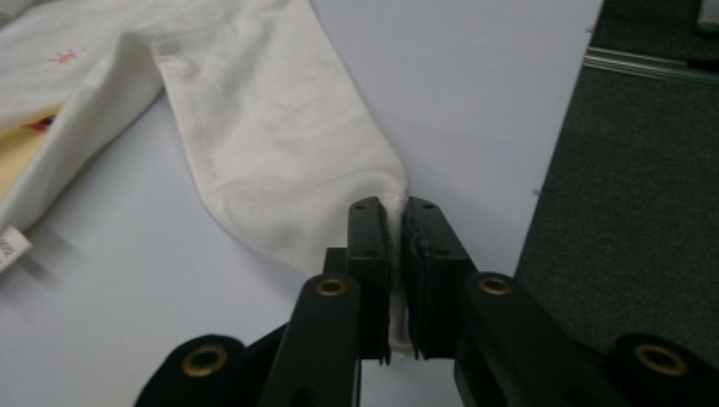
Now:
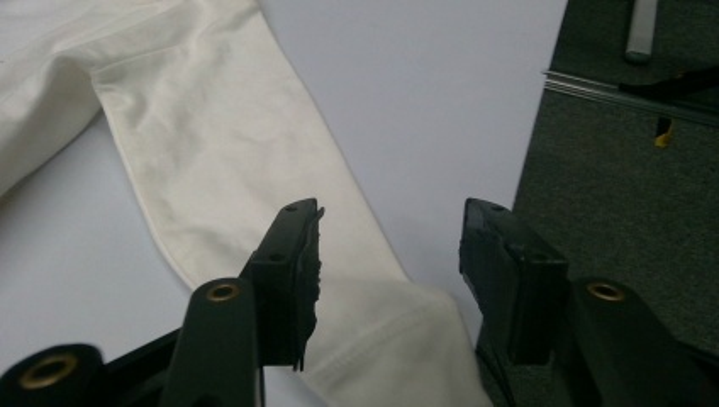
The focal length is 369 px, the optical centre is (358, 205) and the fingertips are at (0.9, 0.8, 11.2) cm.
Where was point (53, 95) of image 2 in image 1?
[122, 67]
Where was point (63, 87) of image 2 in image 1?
[130, 60]
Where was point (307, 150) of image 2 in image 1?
[337, 112]
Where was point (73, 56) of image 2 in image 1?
[136, 33]
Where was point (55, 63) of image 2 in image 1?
[121, 40]
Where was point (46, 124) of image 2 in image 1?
[117, 93]
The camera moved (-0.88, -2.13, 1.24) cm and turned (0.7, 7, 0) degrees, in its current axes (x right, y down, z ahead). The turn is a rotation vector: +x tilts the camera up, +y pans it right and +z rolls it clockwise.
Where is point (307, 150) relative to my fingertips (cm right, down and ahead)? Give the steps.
Same point in image 1: (337, 112)
Lens distortion: small
Without the rotation = (337, 112) rotated by (-0.7, -7, 0) degrees = (291, 115)
Parallax in y = 115 - 150 = -35 px
Pixels from centre = 115 - 205 = -90 px
Depth = (focal length * move down - pixels from centre * move ahead) / parallax = (369 * (-2.13) - (-90) * 1.24) / (-35) = (-785.97 - (-111.6)) / (-35) = -674.37 / (-35) = 19.3 cm
Right of the camera = (x - centre x) * depth / focal length = (307 - 358) * 19.3 / 369 = -2.7 cm
Down from the camera = (y - centre y) * depth / focal length = (150 - 205) * 19.3 / 369 = -2.9 cm
Offset = (right, down, depth) - fingertips = (-2.7, -2.9, 19.3) - (0.9, 0.8, 11.2) = (-3.6, -3.7, 8.1) cm
Between the fingers? no
